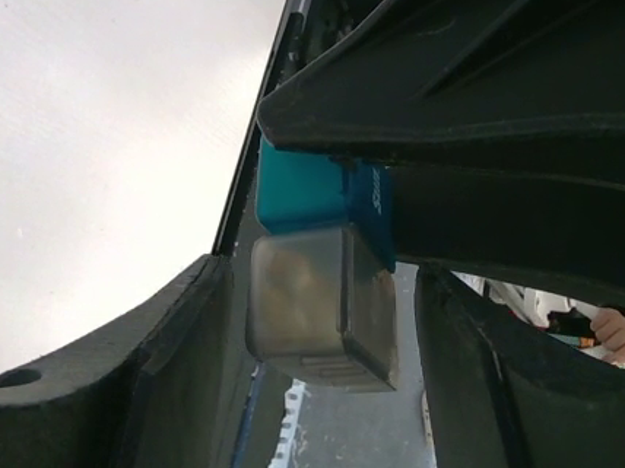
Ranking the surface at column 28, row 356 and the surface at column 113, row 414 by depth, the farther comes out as the surface at column 28, row 356.
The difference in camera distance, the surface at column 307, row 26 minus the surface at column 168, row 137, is 101 millimeters.
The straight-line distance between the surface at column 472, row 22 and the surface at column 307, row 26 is 351 millimeters.
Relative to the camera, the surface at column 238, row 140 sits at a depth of 390 millimeters.
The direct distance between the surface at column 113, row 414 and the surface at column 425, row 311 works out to 75 millimeters.
